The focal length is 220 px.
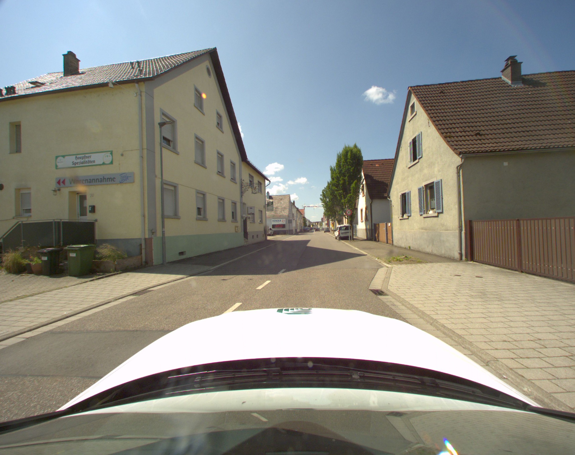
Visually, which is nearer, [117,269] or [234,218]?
[117,269]

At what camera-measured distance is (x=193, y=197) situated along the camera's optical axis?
12614 mm

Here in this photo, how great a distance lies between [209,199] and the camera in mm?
14393

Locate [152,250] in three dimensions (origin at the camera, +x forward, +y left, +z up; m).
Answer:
(9.36, 6.07, -1.04)

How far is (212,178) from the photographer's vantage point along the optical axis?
14851 mm

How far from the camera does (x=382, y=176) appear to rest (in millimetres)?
22979

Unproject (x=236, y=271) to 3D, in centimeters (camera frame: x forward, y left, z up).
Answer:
(809, 209, -169)

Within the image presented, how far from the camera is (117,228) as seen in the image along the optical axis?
30.9ft

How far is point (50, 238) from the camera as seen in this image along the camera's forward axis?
821 cm

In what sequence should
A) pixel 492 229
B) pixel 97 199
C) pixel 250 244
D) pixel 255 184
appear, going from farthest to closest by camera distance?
1. pixel 255 184
2. pixel 250 244
3. pixel 97 199
4. pixel 492 229

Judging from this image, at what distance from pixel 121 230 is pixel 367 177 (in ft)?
70.4

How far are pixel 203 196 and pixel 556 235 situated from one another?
15.1m

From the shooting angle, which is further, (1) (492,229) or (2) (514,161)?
(2) (514,161)

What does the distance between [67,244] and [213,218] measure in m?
7.33

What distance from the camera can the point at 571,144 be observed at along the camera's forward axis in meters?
7.91

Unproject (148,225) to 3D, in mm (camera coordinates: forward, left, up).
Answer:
(9223, 6154, 25)

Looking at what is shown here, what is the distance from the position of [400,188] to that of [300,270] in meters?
10.3

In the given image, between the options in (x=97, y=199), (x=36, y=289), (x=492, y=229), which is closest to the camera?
(x=36, y=289)

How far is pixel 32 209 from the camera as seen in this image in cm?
1033

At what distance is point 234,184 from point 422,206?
46.2 feet

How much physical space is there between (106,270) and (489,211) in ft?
48.5

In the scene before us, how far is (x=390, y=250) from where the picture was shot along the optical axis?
13.0 meters

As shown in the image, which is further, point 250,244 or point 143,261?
point 250,244
